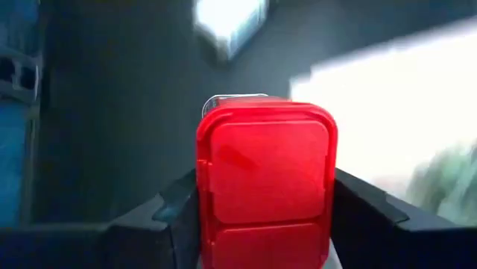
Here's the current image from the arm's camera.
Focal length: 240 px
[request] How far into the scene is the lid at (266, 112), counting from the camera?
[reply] ~3.0 inches.
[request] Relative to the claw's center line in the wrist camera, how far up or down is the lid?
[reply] 1.4 inches up.
